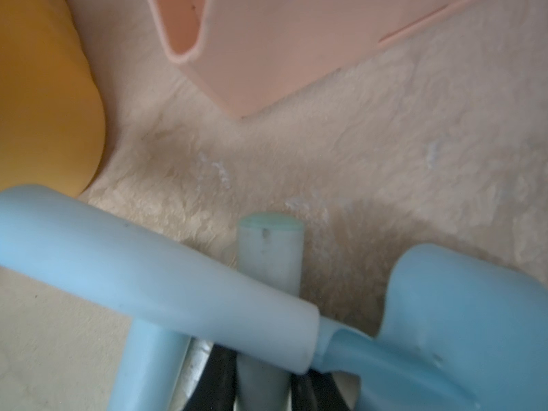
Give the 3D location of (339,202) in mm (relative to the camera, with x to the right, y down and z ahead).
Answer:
(27, -1, 99)

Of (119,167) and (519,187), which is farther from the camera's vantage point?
(119,167)

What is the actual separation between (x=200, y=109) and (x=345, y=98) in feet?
0.22

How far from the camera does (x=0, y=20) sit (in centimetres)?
7.4

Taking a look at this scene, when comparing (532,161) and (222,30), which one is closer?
(222,30)

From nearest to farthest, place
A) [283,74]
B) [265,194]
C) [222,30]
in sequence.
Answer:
[222,30]
[283,74]
[265,194]

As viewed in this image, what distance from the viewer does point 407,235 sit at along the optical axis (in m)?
0.09

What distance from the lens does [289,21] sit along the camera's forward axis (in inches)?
2.36

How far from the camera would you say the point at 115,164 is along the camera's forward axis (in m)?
0.12

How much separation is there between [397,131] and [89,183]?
152mm

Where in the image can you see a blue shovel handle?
(213, 301)

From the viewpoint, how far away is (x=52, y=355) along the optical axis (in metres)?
0.13

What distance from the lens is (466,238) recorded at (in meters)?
0.09

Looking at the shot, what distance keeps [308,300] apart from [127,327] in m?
0.10

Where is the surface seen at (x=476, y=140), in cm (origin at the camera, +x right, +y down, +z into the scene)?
(7.6, -2.3, 9.0)

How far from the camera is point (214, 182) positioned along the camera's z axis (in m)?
0.11

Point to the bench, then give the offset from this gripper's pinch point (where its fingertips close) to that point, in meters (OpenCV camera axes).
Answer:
(401,178), offset (0.054, -0.060, -0.001)

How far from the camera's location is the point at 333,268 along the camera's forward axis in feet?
0.33
